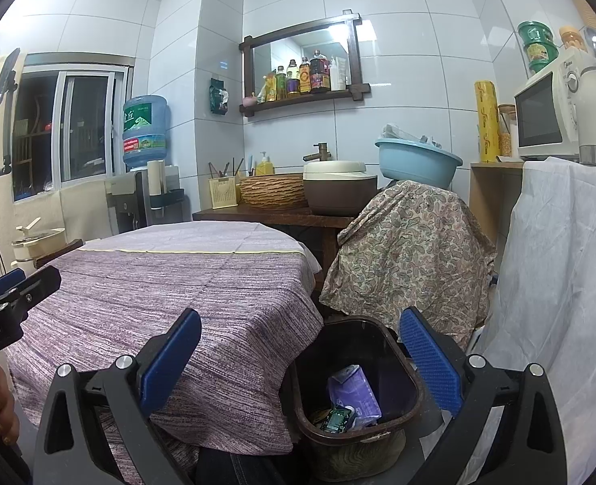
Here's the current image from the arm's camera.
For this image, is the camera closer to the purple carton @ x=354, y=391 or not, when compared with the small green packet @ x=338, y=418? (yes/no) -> No.
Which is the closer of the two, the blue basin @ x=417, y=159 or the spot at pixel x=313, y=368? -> The spot at pixel x=313, y=368.
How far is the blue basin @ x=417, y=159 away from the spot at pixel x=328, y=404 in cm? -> 79.0 cm.
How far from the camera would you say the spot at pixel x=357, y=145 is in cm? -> 116.7 cm.
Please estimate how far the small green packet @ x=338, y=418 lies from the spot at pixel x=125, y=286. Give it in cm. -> 49.8 cm.
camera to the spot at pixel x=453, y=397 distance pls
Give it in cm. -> 5.6 cm.
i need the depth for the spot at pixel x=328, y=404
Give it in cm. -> 54.2 cm.
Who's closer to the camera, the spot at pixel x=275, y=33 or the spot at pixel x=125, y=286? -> The spot at pixel x=125, y=286.
